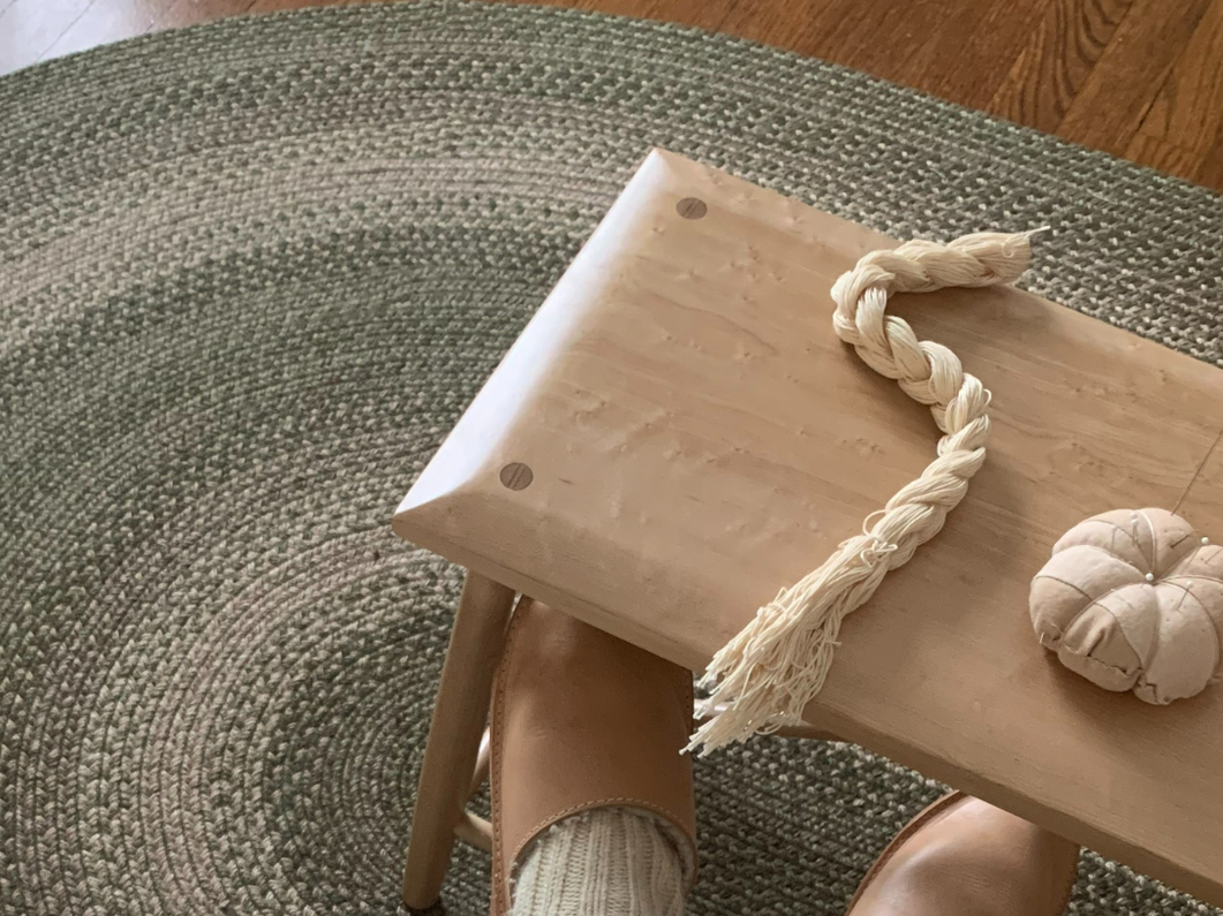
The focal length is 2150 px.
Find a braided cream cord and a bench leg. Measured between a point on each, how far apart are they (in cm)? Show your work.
Braided cream cord: pixel (892, 531), depth ≈ 90.2 cm
Bench leg: pixel (455, 736), depth ≈ 107.7 cm
Offset across the image ≈ 20.7 cm
Depth offset = 107.7 − 90.2 = 17.5 cm
Straight-line distance = √(offset across the image² + depth offset²) = √(20.7² + 17.5²) = 27.1 cm
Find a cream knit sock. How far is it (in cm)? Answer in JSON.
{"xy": [599, 880], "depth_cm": 102.8}
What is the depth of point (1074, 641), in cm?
88.0
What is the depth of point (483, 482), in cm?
92.5
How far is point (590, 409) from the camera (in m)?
0.94
